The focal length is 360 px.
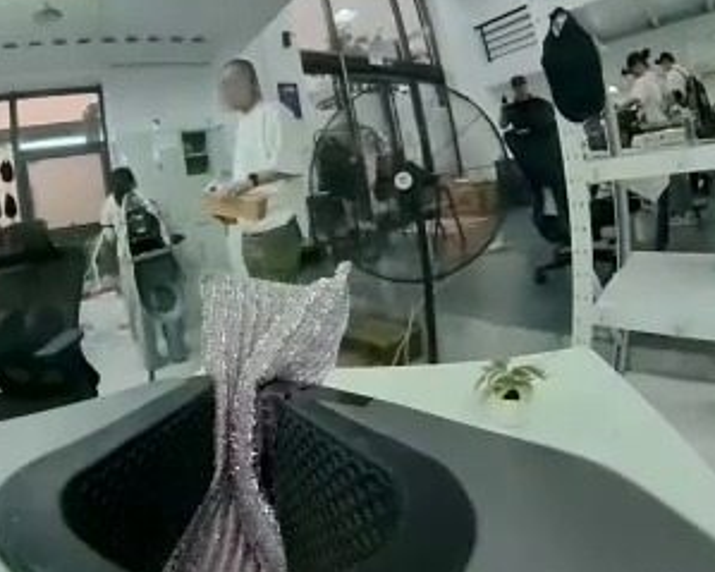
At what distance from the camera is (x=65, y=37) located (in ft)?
6.562

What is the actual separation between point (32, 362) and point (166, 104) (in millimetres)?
2903

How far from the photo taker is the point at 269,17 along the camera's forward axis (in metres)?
2.491

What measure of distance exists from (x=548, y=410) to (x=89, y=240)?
3.665 m

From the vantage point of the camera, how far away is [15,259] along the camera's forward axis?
1.032 metres

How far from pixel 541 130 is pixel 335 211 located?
2687mm

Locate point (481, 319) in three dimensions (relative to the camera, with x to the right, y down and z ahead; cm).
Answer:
(70.3, 19.7, 214.2)

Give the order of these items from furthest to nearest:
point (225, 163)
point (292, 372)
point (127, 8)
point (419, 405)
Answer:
point (225, 163), point (127, 8), point (419, 405), point (292, 372)

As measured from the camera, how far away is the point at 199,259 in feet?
10.140

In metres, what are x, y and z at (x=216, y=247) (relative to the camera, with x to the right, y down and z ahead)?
(-1.301, -0.331, 3.187)

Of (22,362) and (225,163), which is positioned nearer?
(22,362)

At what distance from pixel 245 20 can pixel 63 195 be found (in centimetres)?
247.7

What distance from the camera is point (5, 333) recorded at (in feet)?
3.355

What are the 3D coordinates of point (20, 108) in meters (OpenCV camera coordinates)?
(-3.147, -1.601, 2.148)

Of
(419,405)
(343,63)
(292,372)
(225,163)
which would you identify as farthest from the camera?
(343,63)

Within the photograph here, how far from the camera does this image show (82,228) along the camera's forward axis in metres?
2.760

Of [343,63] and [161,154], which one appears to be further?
[343,63]

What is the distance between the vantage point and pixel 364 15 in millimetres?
4149

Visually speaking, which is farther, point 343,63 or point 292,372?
point 343,63

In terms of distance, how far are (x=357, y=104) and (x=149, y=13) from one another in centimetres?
287.8

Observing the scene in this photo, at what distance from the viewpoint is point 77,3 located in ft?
5.409

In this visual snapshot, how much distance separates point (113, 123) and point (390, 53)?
3776 mm

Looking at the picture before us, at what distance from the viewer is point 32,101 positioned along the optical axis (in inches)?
86.86
